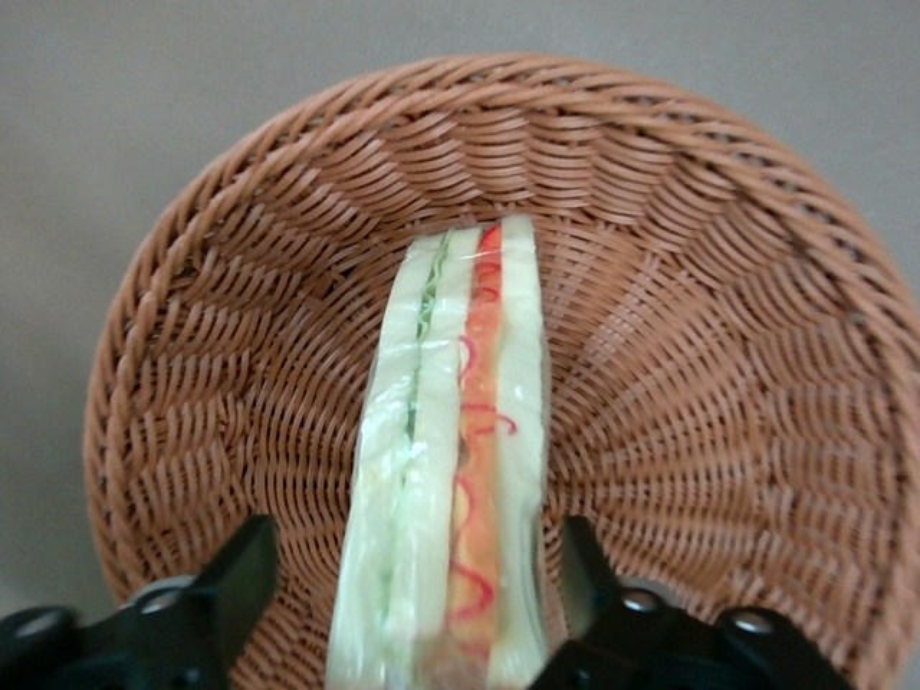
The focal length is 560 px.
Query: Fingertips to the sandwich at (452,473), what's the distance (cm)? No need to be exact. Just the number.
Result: 4
